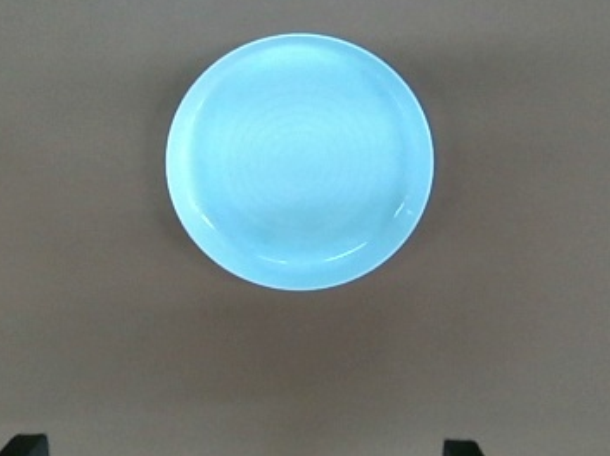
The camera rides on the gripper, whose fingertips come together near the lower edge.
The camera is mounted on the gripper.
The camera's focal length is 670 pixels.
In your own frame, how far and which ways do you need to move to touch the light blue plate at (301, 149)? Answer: Right 0.7 inches, up 2.6 inches, forward 12.5 inches.
